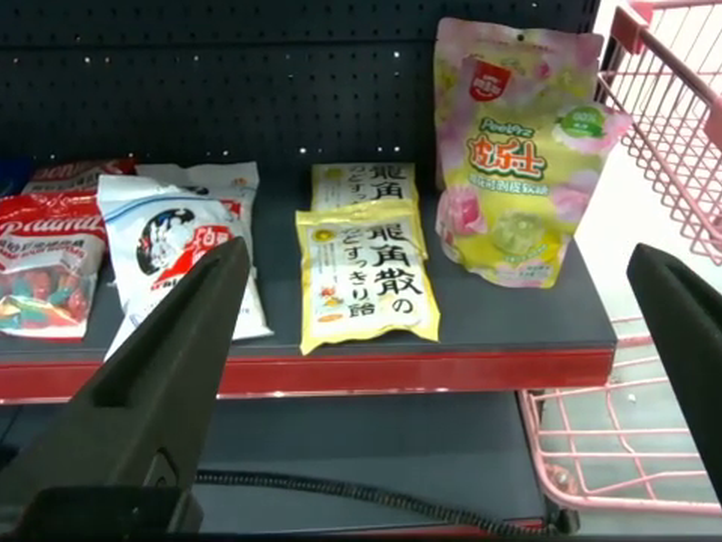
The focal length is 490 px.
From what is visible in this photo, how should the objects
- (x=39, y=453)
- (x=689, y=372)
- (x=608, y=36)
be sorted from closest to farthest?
(x=39, y=453) < (x=689, y=372) < (x=608, y=36)

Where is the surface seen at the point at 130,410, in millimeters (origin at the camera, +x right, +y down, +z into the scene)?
(-36, 22, 80)

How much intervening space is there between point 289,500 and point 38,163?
0.56m

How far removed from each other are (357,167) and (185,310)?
21.07 inches

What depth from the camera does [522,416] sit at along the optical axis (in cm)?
78.3

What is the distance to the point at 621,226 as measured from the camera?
1216 millimetres

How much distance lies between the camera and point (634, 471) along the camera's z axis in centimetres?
74.3

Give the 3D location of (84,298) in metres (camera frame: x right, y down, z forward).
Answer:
(-0.265, 0.027, 0.500)

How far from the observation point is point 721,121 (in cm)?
33.6

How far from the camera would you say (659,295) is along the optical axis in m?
0.11

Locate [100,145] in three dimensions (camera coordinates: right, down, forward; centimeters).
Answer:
(-31.5, -15.2, 63.1)

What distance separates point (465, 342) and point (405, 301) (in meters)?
0.07

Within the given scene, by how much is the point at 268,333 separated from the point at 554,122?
1.024 ft

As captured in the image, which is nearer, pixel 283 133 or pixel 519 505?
pixel 283 133

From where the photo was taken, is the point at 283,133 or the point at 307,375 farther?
the point at 283,133

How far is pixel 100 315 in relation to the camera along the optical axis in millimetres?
494

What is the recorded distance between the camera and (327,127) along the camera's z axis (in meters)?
0.60

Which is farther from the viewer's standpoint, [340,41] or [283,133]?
[283,133]

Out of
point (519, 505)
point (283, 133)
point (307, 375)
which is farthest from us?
point (519, 505)

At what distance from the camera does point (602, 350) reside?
449 millimetres

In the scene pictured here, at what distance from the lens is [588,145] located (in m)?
0.39

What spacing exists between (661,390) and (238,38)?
2.894ft

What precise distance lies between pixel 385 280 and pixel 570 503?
500 mm
